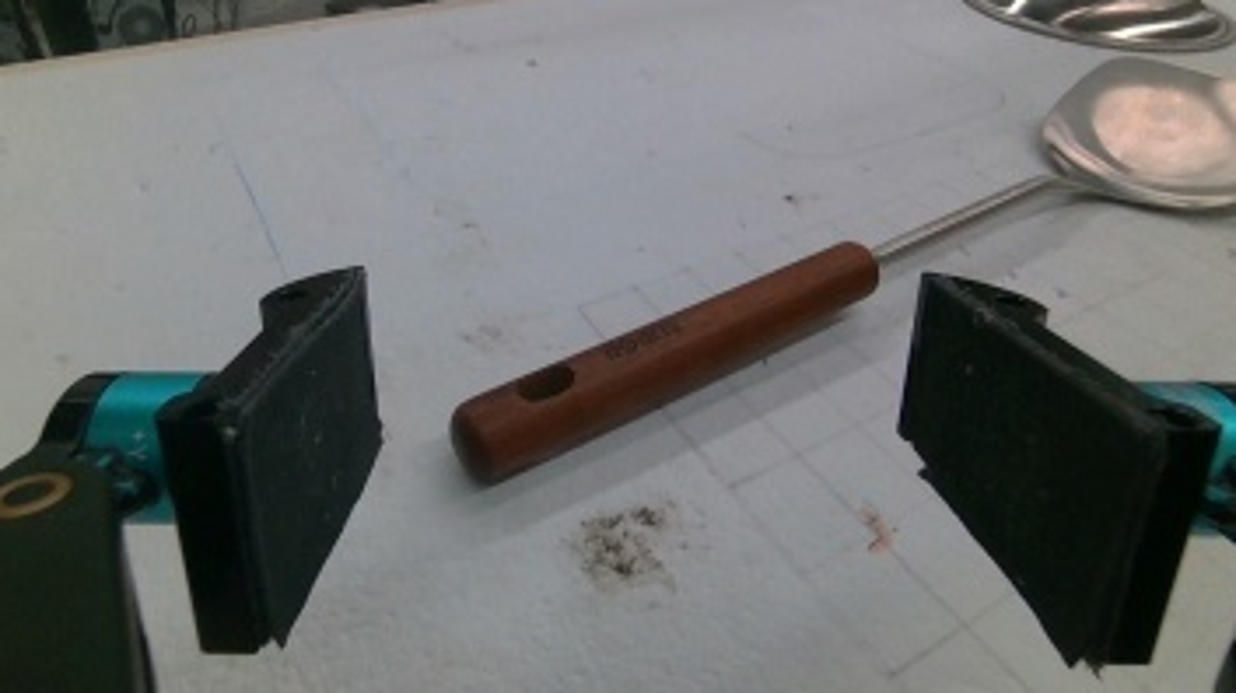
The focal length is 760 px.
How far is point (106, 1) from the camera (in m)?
1.320
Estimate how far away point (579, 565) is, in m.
0.149
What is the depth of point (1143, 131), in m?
0.296
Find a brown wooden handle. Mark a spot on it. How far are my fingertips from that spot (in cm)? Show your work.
Where the fingertips would meet: at (633, 323), depth ≈ 11.2 cm
Brown wooden handle: at (663, 355), depth ≈ 17.9 cm
Ahead = object depth - fingertip depth = 17.9 - 11.2 = 6.7 cm
Right of the fingertips ≈ 1.4 cm
Down from the fingertips ≈ 1.2 cm
Distance = √(ahead² + right² + down²) = √(6.7² + 1.4² + 1.2²) = 6.9 cm
